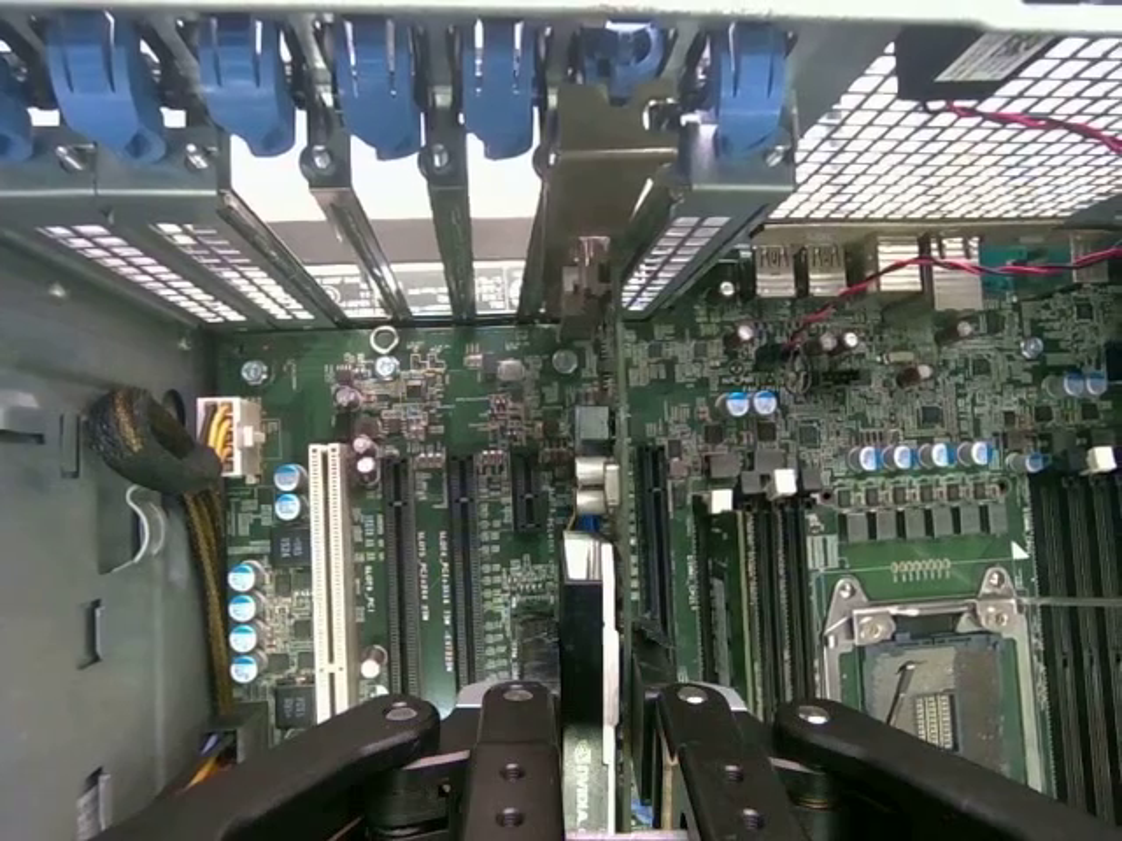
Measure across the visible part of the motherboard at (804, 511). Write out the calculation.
Actual size ≈ 28.9 cm
Edges: (261, 471), (1100, 534)
Size in the image = √((1100 - 261)² + (534 - 471)²) = 841 px
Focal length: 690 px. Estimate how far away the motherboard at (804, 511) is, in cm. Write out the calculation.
Distance = focal length · actual size / size in the image = 690 · 28.9 / 841 = 23.7 cm
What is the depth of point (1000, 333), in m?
0.248
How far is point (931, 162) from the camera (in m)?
0.166
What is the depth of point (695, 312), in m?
0.236
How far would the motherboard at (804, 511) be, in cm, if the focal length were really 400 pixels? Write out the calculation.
Distance = focal length · actual size / size in the image = 400 · 28.9 / 841 = 13.7 cm
